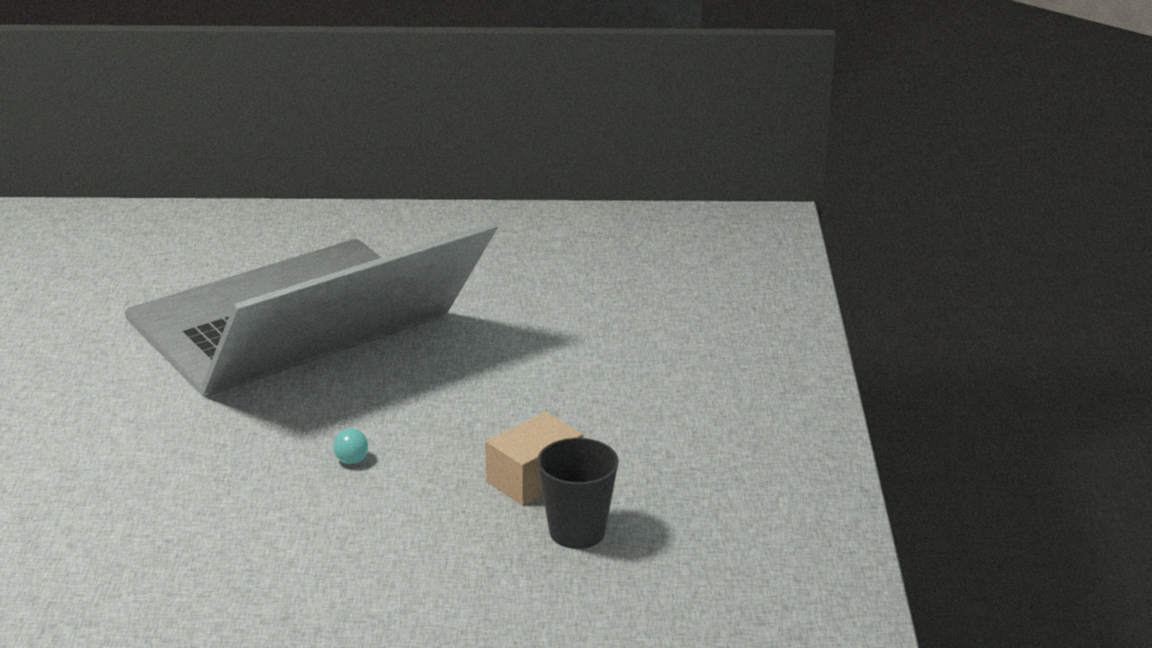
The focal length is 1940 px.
**How far into the scene is the cup @ <578, 489>, counting from the camera in metres? Return JSON.**
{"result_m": 1.99}

**What is the distance between the camera and the ball @ <350, 446> in metres? Return JSON.**
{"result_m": 2.15}

**Give me the range from the camera to the spot at <85, 353>. In metres, please. Return JSON.**
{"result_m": 2.38}

**Guess how far the box @ <522, 455> is from the lens. In metres, please. Return JSON.**
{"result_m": 2.10}

